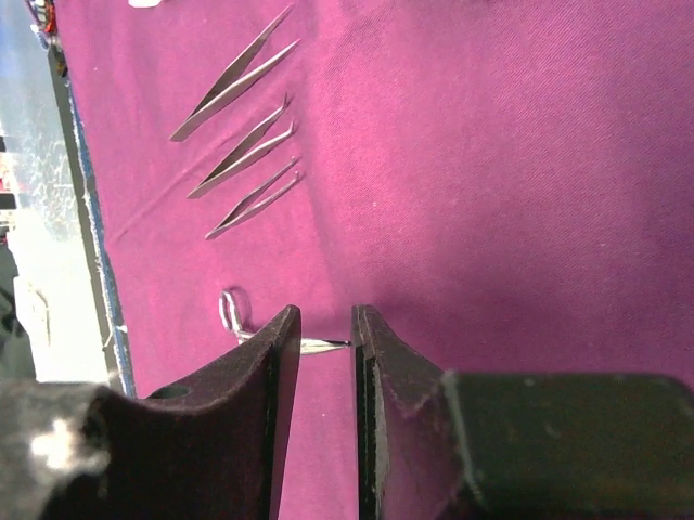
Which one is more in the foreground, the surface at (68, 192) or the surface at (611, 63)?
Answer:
surface at (611, 63)
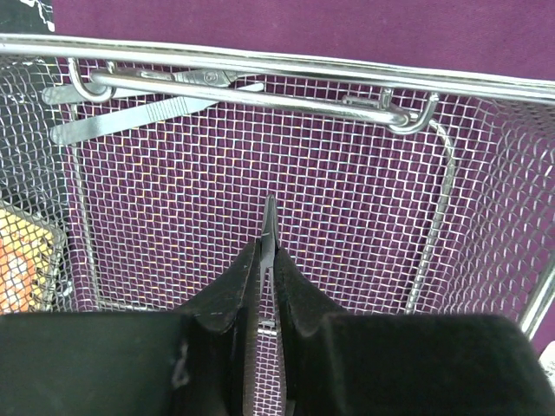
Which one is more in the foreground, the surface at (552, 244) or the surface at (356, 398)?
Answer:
surface at (356, 398)
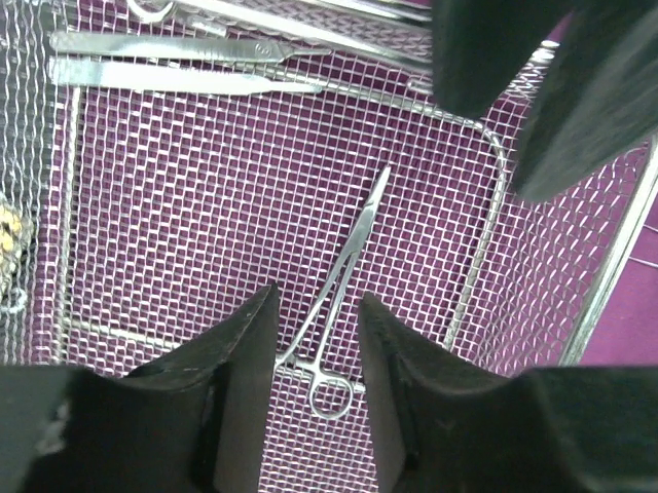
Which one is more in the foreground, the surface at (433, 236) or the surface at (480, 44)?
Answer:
surface at (480, 44)
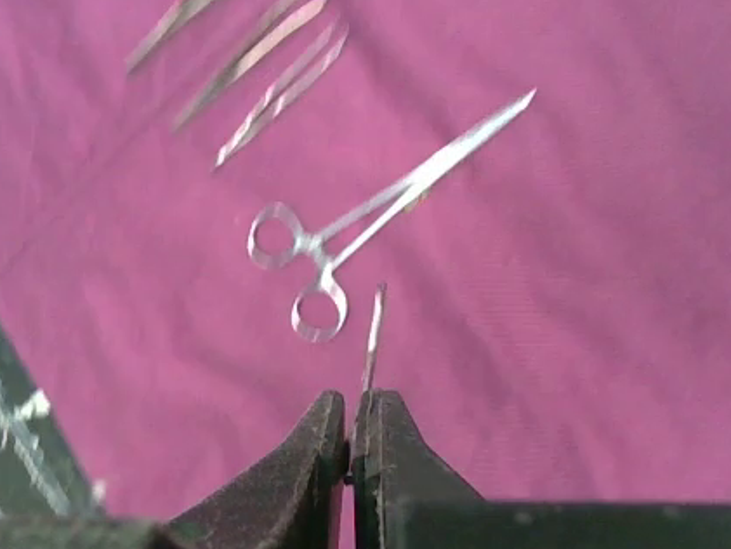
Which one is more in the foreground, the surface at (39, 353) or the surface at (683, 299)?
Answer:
surface at (683, 299)
